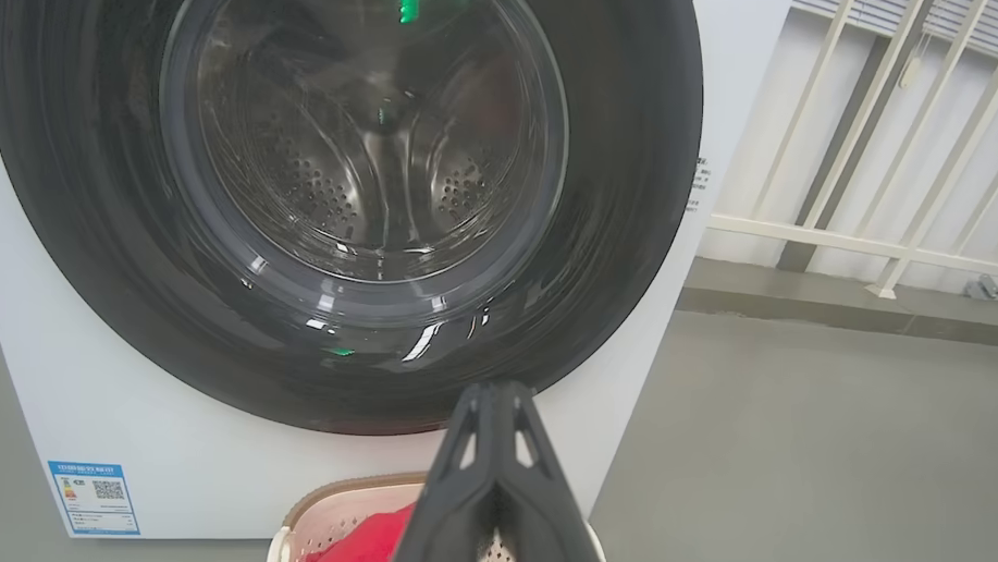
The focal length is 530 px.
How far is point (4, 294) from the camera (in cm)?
39.9
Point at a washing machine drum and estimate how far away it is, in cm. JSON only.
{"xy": [346, 129], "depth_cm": 42.8}
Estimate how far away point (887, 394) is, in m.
1.197
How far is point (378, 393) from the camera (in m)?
0.461
